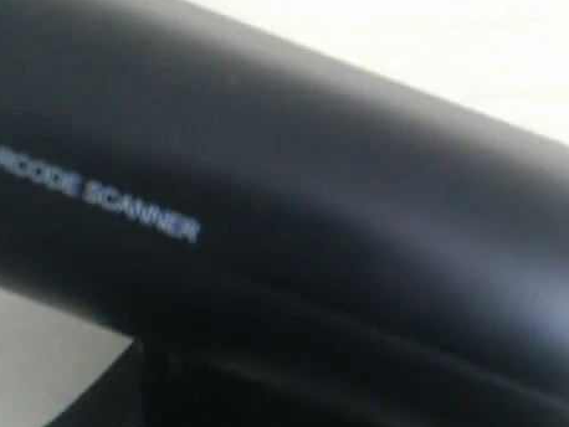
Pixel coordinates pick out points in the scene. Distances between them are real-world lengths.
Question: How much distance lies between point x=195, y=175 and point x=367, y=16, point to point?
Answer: 0.068 meters

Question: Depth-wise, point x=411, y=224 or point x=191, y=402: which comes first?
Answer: point x=411, y=224

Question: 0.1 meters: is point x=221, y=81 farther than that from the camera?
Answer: no

